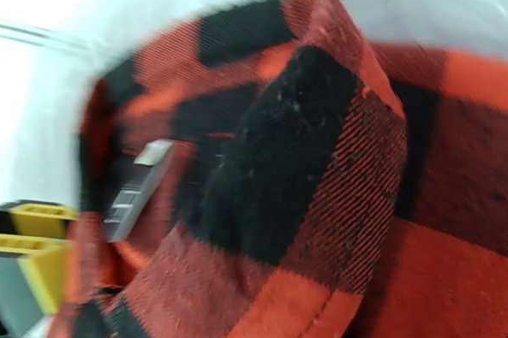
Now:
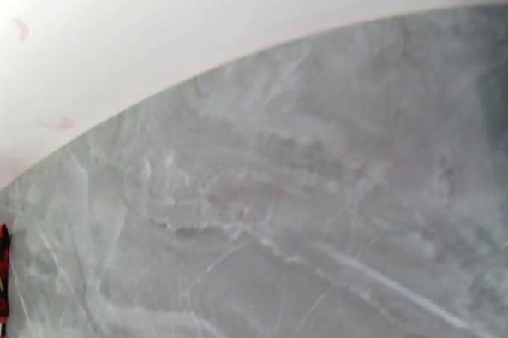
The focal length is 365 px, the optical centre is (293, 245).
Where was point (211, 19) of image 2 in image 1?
out of view
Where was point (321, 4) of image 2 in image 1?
out of view
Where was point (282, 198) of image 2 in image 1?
out of view
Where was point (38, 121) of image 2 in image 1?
out of view
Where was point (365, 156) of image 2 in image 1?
out of view
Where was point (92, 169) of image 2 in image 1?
out of view
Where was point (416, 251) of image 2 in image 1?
out of view
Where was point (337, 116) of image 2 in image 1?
out of view
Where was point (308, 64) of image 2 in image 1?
out of view
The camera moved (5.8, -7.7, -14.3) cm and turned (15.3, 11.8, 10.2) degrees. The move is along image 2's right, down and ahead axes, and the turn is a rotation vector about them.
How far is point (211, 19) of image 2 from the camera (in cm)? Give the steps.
Match in image 1: out of view, so can't triangulate
Estimated depth ≈ 28.5 cm
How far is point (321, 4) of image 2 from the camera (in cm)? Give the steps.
Match in image 1: out of view, so can't triangulate
Estimated depth ≈ 27.4 cm
